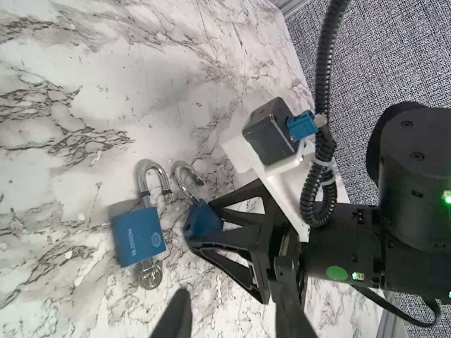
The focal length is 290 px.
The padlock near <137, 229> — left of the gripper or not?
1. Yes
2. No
1.
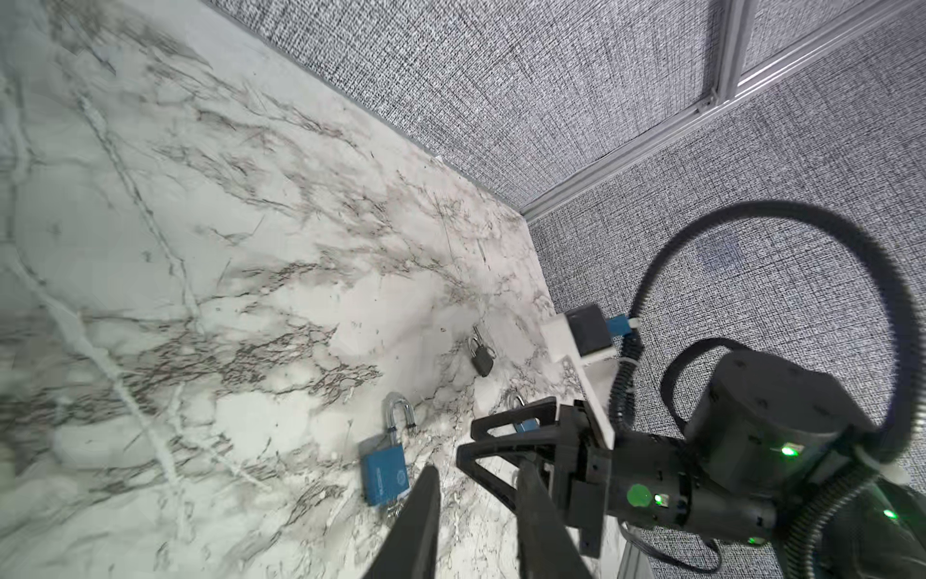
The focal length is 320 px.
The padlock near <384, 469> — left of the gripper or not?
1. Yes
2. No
1.
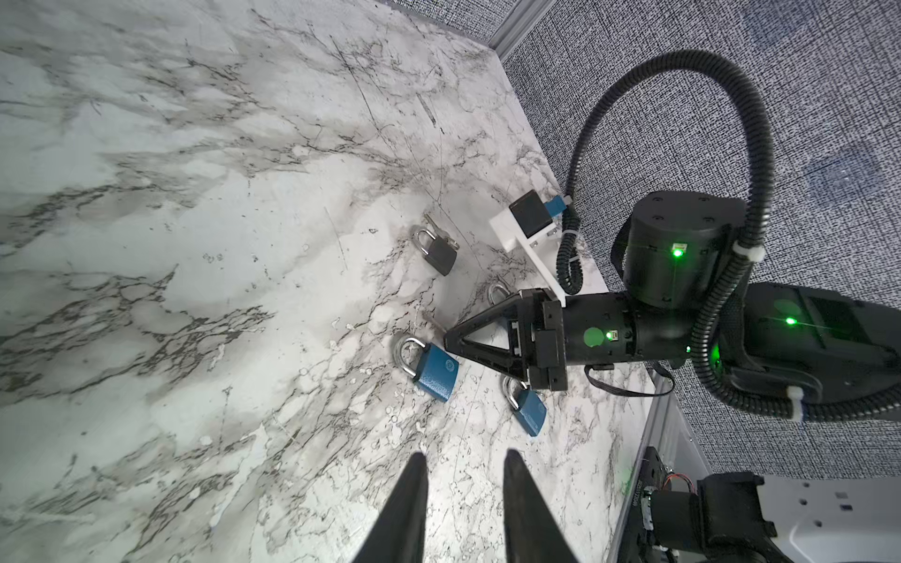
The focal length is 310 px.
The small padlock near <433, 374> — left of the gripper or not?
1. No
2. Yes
2.
